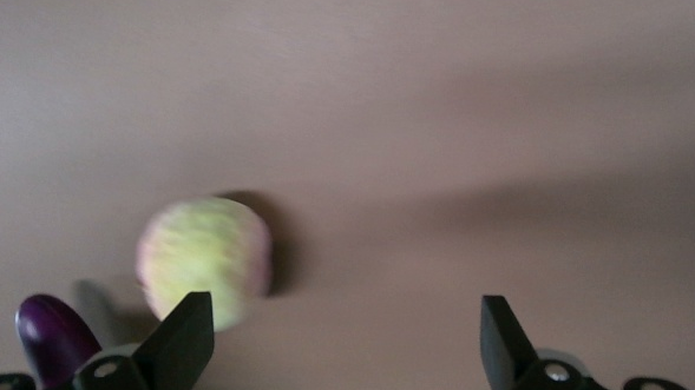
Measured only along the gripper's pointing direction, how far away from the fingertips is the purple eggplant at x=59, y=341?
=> around 0.120 m
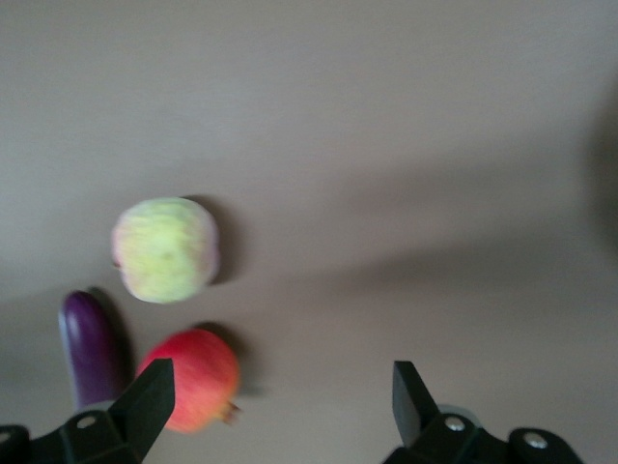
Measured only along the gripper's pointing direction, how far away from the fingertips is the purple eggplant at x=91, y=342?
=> around 0.156 m
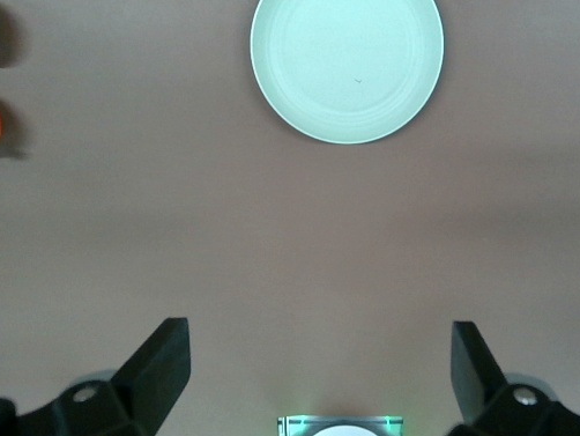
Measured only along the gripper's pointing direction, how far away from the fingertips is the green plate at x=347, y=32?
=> around 0.401 m
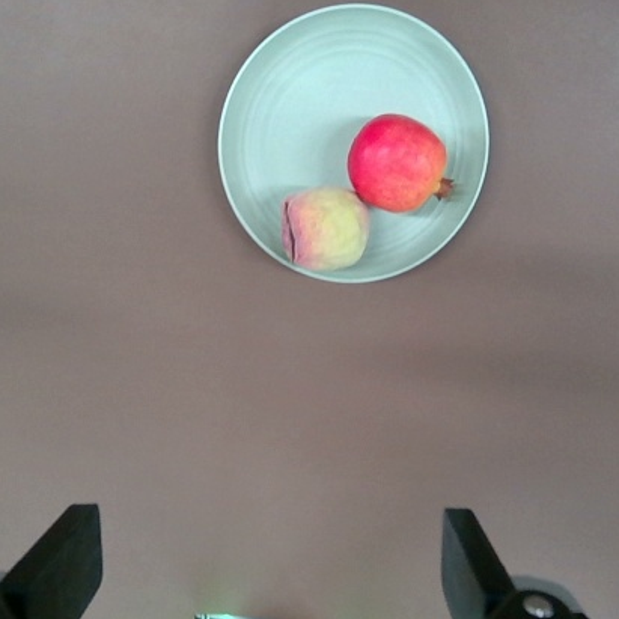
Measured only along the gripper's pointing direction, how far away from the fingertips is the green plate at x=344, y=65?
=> around 0.351 m
